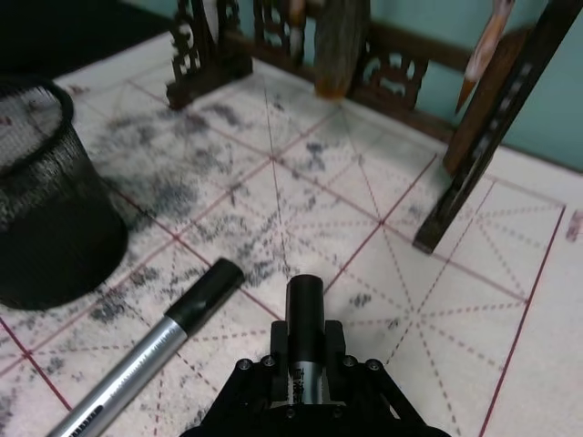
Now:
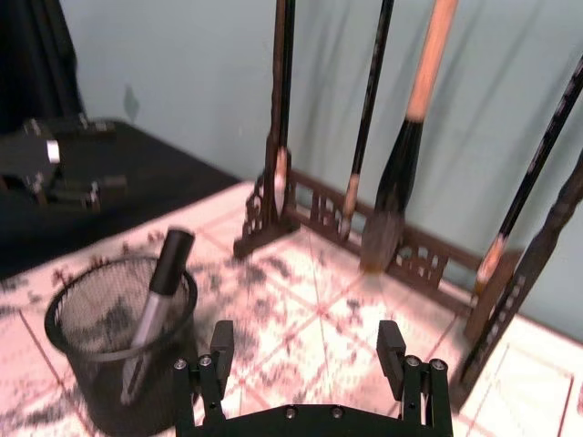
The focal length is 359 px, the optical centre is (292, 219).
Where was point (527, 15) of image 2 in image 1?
out of view
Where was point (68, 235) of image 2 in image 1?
out of view
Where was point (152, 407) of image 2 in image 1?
[39, 264]
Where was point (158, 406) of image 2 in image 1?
[48, 263]
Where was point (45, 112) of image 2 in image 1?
out of view
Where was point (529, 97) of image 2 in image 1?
out of view
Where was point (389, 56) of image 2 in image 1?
out of view
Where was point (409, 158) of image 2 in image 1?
out of view
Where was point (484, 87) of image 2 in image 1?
out of view
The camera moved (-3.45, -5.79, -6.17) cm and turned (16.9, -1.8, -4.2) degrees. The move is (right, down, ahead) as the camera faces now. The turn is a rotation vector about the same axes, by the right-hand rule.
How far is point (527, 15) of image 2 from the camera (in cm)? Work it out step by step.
Match in image 1: out of view, so can't triangulate
Depth ≈ 29.4 cm
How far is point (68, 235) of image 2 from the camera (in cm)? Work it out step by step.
Match in image 1: out of view, so can't triangulate
Depth ≈ 45.4 cm
